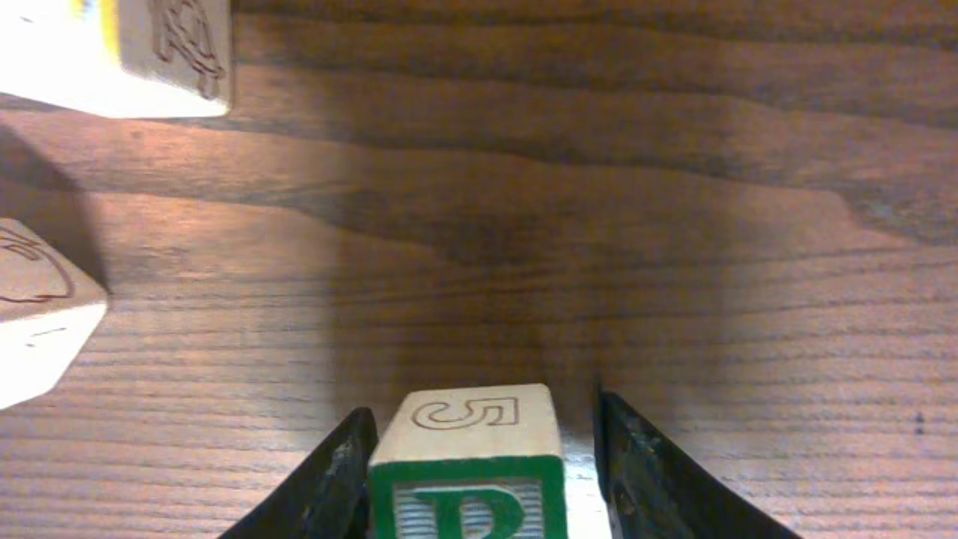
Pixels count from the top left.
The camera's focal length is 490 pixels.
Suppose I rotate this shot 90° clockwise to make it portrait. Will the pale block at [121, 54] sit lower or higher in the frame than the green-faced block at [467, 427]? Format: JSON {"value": "higher"}
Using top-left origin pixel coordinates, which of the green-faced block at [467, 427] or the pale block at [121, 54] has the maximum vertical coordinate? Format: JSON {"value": "the green-faced block"}
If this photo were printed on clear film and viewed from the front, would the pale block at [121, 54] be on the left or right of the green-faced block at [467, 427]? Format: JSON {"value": "left"}
